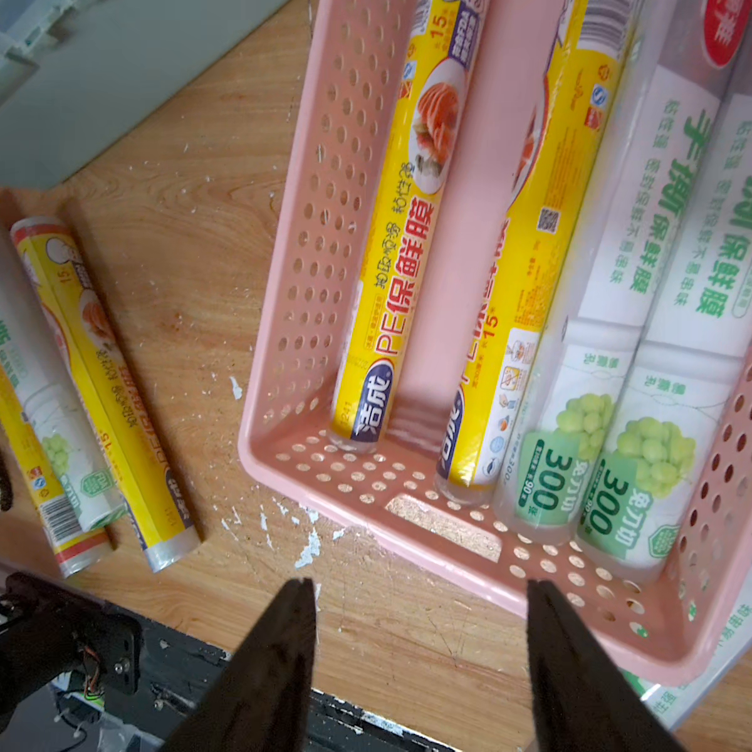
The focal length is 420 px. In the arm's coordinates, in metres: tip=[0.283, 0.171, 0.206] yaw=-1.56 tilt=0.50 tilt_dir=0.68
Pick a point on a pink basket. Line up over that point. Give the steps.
Pink basket: pixel (656, 628)
Where the gripper would land: (519, 445)
Gap right in the picture ≈ 0.069 m
Gap up in the picture ≈ -0.073 m
Picture right, in the arm's axes = (cos(yaw), sin(yaw)) = (cos(-1.56), sin(-1.56)) = (0.011, -1.000)
Picture up, in the arm's axes = (-sin(yaw), cos(yaw)) = (1.000, 0.011)
Move = gap right × picture right + gap up × picture up = 0.069 × (0.011, -1.000) + (-0.073) × (1.000, 0.011) = (-0.072, -0.070) m
Target = tip + move = (0.283, 0.171) + (-0.072, -0.070) = (0.211, 0.101) m
Length of the move = √((-0.072)² + (-0.070)²) = 0.100 m
Lined up before moving (within 0.02 m)? 0.100 ≥ 0.02, so no
